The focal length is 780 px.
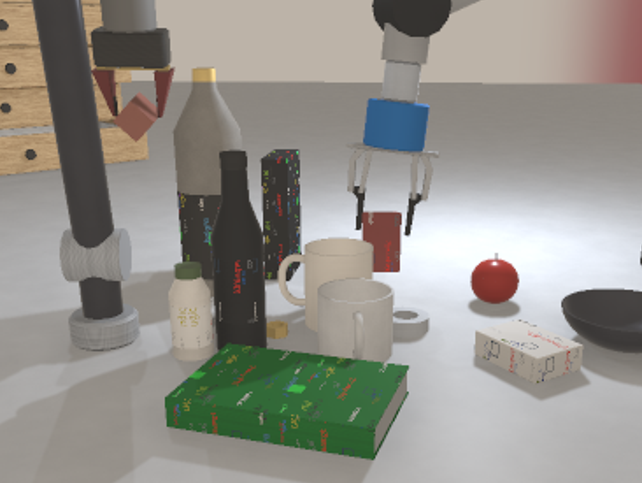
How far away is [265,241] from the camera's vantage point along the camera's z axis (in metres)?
1.167

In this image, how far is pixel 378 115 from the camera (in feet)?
3.388

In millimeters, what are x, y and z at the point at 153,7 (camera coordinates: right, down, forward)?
(-230, -319, 1108)

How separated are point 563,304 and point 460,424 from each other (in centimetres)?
27.4

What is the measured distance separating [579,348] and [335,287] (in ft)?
0.940

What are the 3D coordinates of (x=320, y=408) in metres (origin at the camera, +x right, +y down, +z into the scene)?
(-0.001, 0.153, 0.710)

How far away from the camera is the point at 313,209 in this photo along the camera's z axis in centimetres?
164.2

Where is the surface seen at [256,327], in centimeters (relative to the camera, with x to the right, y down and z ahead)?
(-7.5, 10.0, 90.5)

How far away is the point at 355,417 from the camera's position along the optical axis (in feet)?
2.271

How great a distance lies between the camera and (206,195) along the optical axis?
1.027 meters

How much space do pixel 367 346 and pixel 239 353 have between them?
0.143 meters

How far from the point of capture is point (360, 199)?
1.080 meters

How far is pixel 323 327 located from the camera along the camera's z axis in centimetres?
88.1

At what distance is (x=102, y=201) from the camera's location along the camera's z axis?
0.892 m

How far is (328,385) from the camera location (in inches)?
29.77
